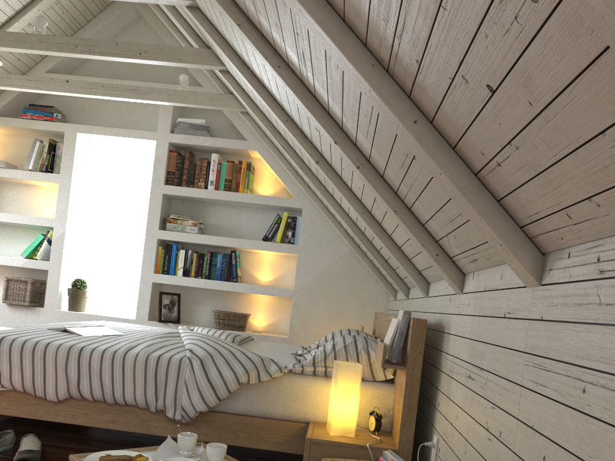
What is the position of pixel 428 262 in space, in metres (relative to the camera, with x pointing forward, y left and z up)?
(1.87, -0.42, -0.11)

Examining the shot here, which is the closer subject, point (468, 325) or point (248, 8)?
point (468, 325)

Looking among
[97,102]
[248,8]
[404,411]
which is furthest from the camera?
[97,102]

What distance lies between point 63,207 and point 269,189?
1.53 metres

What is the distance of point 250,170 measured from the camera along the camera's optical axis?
4.02 metres

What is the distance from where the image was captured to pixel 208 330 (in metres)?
3.00

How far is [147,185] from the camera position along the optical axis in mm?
4396

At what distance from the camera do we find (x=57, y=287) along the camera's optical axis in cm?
395

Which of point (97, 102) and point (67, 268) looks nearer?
point (67, 268)

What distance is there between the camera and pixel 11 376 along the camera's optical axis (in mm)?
1993

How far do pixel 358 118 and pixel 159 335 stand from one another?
5.40ft

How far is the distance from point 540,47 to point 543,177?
0.23 meters

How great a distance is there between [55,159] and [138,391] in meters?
2.73

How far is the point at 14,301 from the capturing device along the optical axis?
3.91m

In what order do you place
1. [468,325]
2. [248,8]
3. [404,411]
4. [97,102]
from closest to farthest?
[468,325] < [248,8] < [404,411] < [97,102]

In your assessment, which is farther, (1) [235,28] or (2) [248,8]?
(1) [235,28]

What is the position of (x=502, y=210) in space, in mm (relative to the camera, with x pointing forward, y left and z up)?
(964, -346, 34)

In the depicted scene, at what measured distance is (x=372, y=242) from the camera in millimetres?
2733

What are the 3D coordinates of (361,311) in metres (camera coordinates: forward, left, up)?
(3.80, -0.39, -0.58)

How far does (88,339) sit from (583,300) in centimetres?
198

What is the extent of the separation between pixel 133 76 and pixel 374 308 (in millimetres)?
2591

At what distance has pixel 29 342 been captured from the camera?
2031mm

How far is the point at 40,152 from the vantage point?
4127 millimetres
